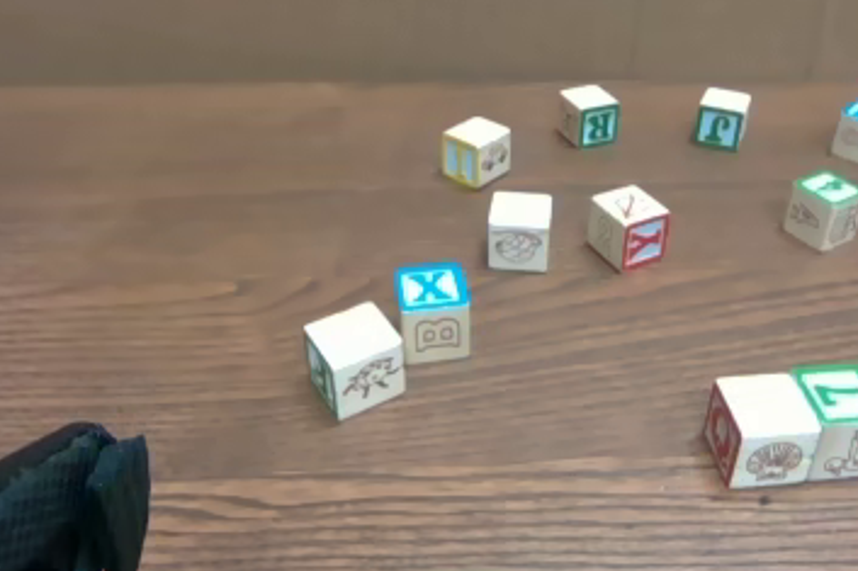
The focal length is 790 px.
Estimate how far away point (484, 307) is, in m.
0.382
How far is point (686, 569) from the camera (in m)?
0.266
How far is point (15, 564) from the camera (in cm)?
7.8
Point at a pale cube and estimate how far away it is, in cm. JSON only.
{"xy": [761, 428], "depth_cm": 28.1}
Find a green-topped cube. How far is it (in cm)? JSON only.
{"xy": [847, 414], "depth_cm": 28.8}
